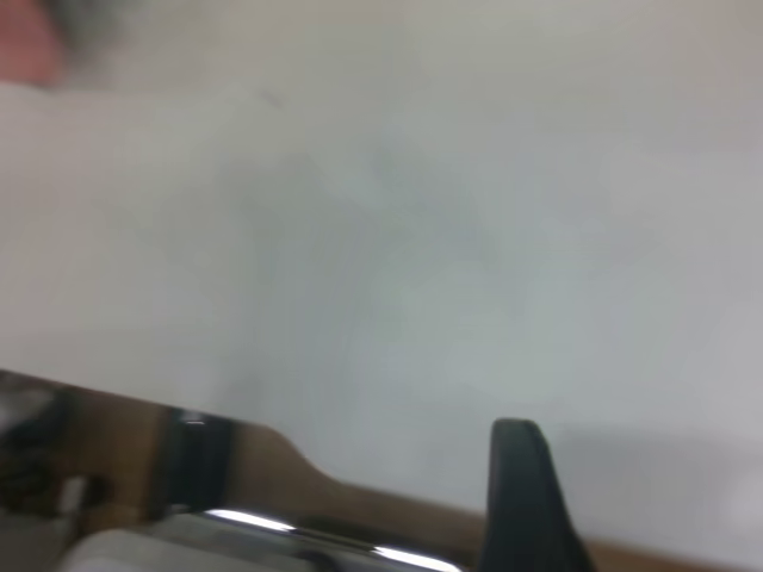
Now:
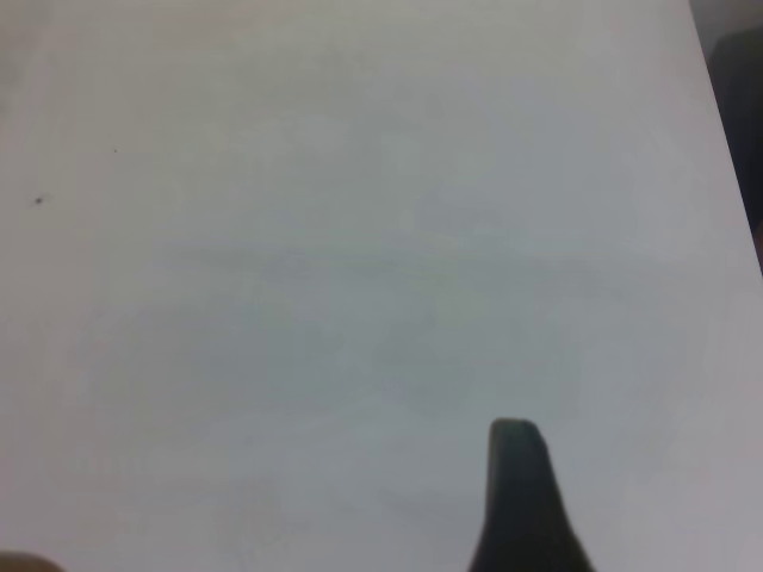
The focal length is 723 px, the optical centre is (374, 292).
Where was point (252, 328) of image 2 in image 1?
[442, 250]
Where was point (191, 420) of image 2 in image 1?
[385, 337]
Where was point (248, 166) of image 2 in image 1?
[446, 60]
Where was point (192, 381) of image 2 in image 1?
[386, 300]
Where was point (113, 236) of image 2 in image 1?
[313, 140]
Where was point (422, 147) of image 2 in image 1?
[644, 37]
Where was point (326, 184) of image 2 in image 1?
[528, 84]
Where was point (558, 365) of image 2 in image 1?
[761, 319]
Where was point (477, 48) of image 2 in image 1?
out of view
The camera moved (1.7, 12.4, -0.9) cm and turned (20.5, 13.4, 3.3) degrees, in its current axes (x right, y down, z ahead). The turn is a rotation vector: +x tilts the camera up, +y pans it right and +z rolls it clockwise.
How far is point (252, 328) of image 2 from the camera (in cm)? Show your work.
Match in image 1: (442, 250)
Lens distortion: small
With the camera's turn undone = (442, 250) rotated by (-20.5, -13.4, -3.3) degrees = (275, 518)
Disparity in y = 518 − 328 = 190 px
Pixels from centre = 518 − 292 = 226 px
Depth = (focal length × move down − pixels from centre × move ahead) ÷ disparity = (723 × 12.4 − 226 × (-0.9)) ÷ 190 = (8965.2 − (-203.4)) ÷ 190 = 9168.6 ÷ 190 = 48.3 cm
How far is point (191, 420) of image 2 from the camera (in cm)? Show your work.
Match in image 1: (385, 337)
Lens distortion: small
With the camera's turn undone = (385, 337) rotated by (-20.5, -13.4, -3.3) degrees = (215, 625)
Disparity in y = 625 − 420 = 205 px
Pixels from centre = 625 − 292 = 333 px
Depth = (focal length × move down − pixels from centre × move ahead) ÷ disparity = (723 × 12.4 − 333 × (-0.9)) ÷ 205 = (8965.2 − (-299.7)) ÷ 205 = 9264.9 ÷ 205 = 45.2 cm
